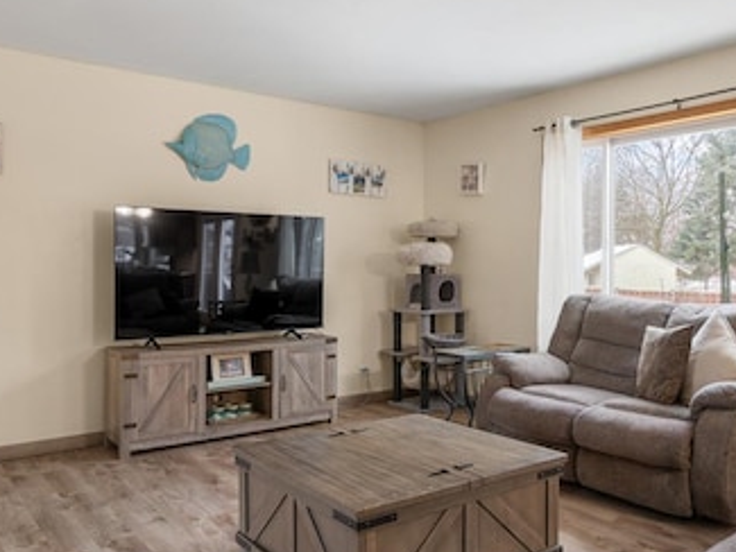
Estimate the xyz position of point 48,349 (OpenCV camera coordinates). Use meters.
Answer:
(-1.89, 0.44, 4.29)

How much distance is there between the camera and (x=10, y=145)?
416 cm

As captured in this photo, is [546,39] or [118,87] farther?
[118,87]

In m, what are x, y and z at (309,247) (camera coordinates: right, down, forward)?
(-0.40, -0.21, 4.97)

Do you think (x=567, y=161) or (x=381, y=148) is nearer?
(x=567, y=161)

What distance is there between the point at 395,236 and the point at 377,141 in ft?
2.66

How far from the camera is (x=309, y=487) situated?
7.17 feet

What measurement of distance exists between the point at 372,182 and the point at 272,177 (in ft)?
2.94

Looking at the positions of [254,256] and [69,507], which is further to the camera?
[254,256]

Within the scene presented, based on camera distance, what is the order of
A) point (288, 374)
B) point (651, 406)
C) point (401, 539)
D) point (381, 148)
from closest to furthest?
point (401, 539) < point (651, 406) < point (288, 374) < point (381, 148)

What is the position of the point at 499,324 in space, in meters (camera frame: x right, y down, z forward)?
(1.04, 0.38, 5.18)

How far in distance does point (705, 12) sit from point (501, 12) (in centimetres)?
100

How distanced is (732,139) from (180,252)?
346 cm

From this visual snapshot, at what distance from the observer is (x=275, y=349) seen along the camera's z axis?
181 inches

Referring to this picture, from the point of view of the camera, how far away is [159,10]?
344 cm

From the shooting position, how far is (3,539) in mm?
2970

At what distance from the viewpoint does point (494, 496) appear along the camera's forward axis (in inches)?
89.3

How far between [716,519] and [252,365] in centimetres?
307

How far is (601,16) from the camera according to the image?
328 centimetres

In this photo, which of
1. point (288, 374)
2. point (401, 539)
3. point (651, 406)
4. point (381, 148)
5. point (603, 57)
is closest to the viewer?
point (401, 539)

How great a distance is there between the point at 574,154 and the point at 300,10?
2.14 m

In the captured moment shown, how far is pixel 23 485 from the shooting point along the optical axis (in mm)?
3679

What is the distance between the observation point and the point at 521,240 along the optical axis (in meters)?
4.99
